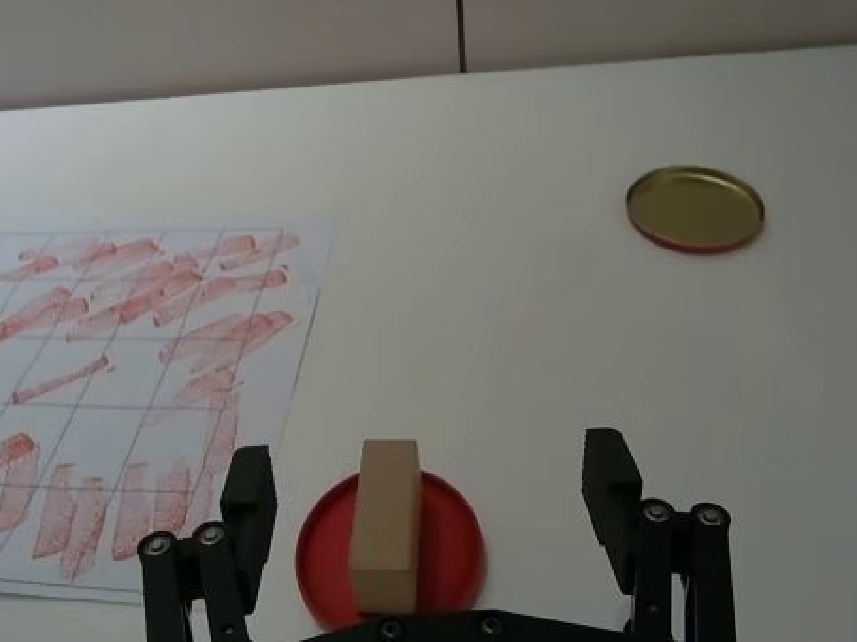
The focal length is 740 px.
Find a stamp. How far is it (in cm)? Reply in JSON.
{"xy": [387, 524], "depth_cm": 23.6}
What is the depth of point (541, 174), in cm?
42.4
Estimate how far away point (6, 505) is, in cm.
29.6
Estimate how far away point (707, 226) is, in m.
0.377
